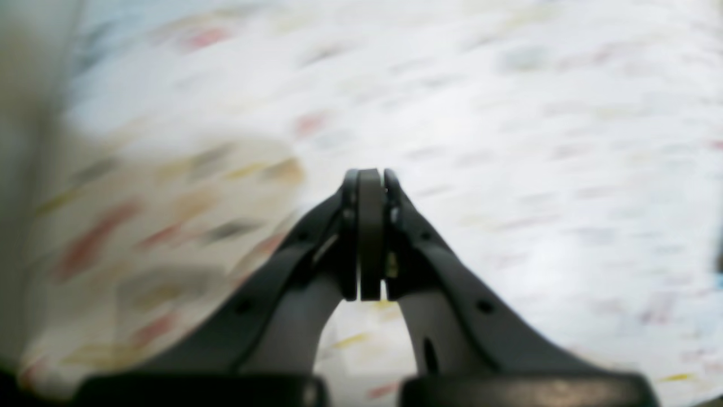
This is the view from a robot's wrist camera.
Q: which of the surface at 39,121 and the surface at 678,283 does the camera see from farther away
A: The surface at 678,283
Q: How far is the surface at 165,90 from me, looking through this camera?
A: 149 mm
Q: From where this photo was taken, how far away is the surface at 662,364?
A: 174 mm
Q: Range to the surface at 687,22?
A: 173 mm
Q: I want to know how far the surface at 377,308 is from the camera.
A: 164 mm
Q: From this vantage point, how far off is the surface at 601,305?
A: 175 mm
